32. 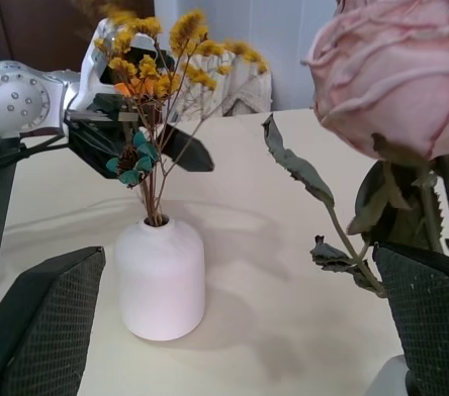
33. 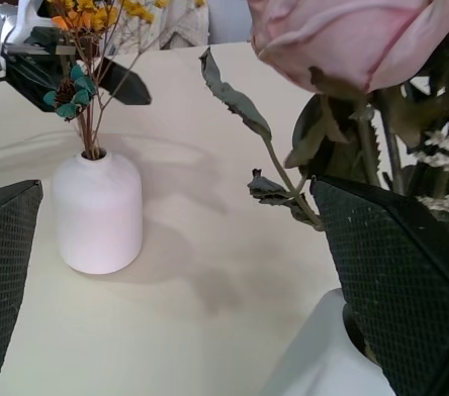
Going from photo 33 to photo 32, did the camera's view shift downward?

No.

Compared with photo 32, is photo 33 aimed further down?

Yes.

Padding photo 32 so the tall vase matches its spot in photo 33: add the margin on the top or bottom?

Bottom.

